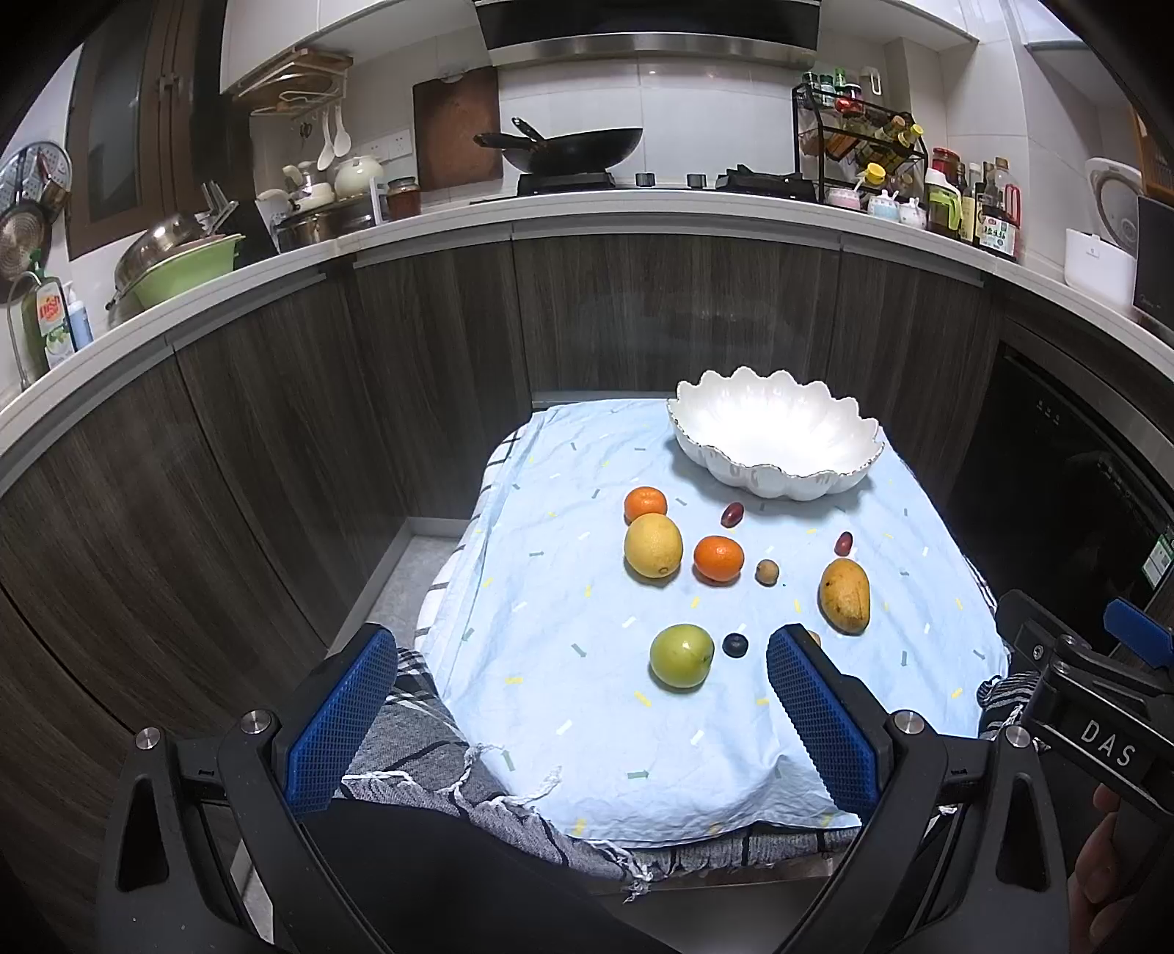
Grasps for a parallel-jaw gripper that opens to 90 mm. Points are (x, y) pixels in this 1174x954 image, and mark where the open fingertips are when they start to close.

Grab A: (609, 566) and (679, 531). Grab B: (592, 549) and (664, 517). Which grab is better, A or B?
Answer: A

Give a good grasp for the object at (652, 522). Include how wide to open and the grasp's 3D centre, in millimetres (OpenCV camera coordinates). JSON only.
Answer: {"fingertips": [[613, 553], [692, 557]], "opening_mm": 74, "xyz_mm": [66, 52, 411]}

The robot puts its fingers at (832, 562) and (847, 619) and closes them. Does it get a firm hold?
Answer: No

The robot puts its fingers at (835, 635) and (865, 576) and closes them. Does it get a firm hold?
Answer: Yes

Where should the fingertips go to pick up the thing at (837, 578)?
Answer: [[808, 596], [874, 602]]

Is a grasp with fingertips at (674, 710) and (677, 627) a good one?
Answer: Yes

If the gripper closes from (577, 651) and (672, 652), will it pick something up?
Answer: No

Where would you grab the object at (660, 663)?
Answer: [[635, 659], [723, 673]]

